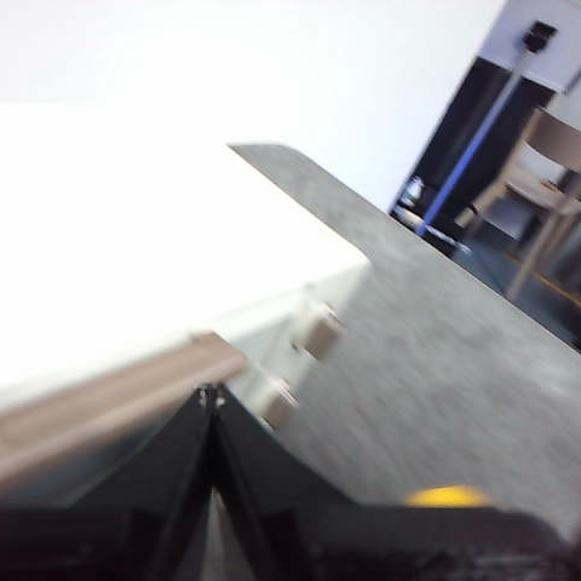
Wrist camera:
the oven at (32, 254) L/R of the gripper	Left
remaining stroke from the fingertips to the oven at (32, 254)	14 cm
